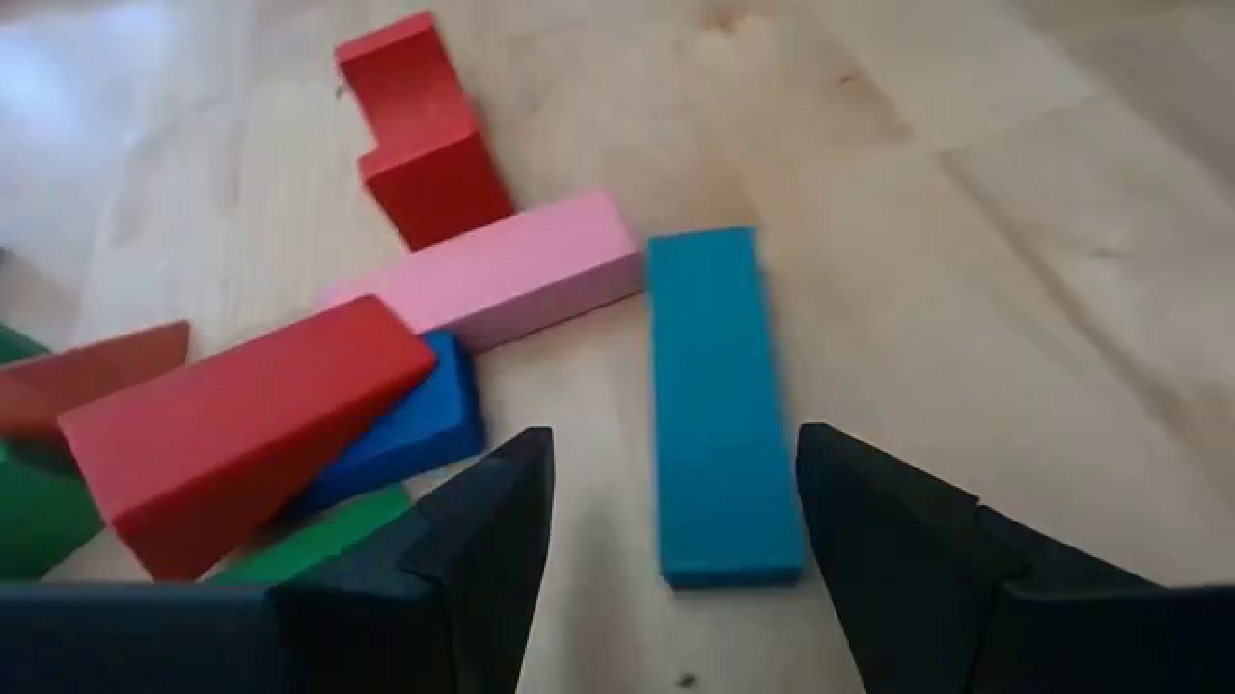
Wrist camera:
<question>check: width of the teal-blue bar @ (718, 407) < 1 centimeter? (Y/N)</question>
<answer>N</answer>
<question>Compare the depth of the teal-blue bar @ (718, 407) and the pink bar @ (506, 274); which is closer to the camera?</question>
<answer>teal-blue bar</answer>
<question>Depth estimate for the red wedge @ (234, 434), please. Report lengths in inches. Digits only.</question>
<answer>4.3</answer>
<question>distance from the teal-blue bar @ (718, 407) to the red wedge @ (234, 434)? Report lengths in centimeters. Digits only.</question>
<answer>8.7</answer>
